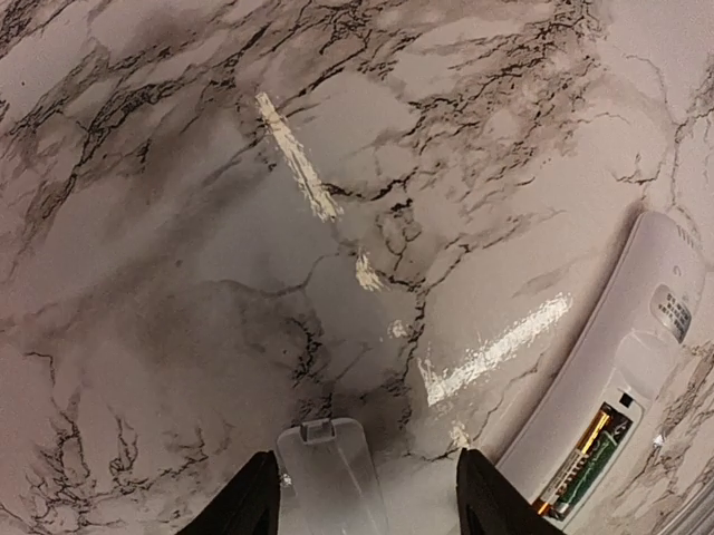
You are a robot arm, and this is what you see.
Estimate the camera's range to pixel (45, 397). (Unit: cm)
Depth: 10 centimeters.
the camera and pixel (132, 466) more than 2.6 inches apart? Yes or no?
yes
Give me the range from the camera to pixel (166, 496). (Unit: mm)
It's roughly 111 millimeters from the lens.
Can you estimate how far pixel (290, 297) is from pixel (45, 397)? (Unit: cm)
Looks like 11 centimeters.
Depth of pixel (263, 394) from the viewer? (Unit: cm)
Depth: 11 centimeters.
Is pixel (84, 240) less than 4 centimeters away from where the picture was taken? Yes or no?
no
